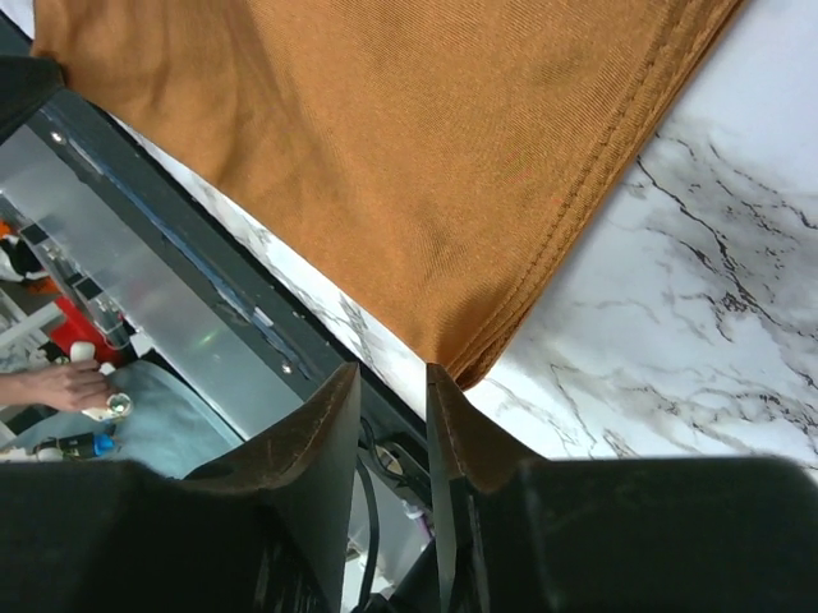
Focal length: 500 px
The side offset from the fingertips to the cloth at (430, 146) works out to 1.1 cm to the right.
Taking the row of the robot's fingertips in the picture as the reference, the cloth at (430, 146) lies above it.
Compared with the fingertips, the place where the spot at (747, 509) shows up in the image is lower.
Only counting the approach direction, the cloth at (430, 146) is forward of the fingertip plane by 4.0 cm.
